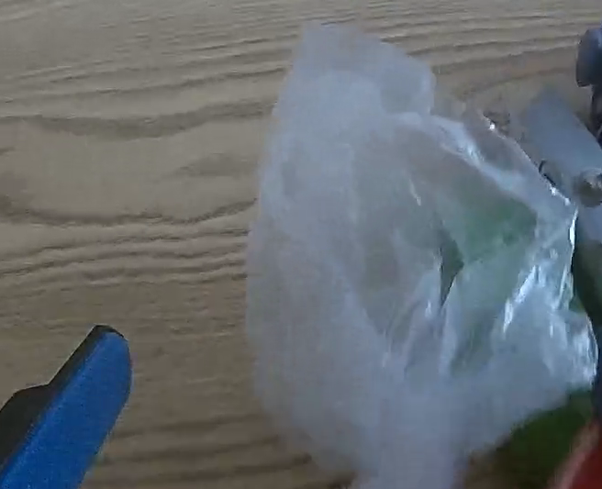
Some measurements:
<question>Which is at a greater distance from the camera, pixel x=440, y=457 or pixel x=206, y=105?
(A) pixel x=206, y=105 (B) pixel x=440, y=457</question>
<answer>(A) pixel x=206, y=105</answer>
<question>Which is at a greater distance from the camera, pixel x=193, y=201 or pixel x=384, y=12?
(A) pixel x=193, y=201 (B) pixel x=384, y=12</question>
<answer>(B) pixel x=384, y=12</answer>
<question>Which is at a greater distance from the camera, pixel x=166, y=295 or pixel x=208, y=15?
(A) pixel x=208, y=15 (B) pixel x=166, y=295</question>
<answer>(A) pixel x=208, y=15</answer>
